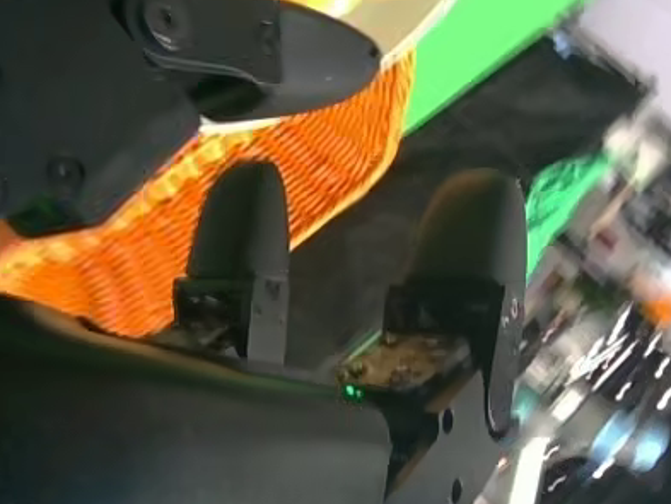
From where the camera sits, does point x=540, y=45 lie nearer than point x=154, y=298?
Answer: no
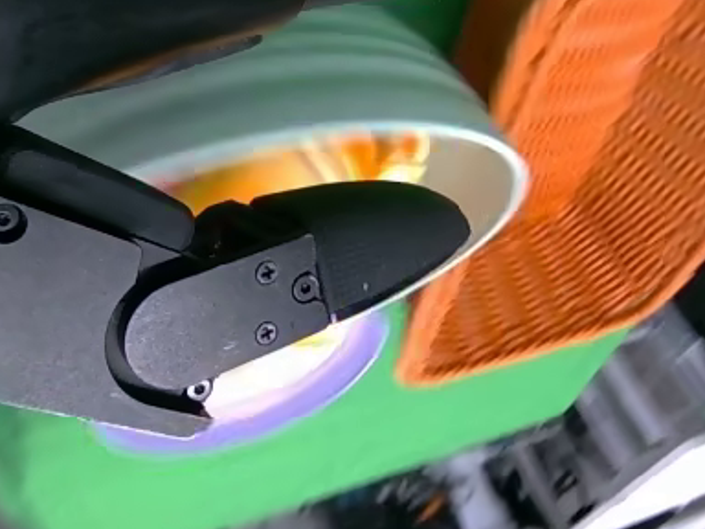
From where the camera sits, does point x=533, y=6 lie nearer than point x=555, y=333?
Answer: yes
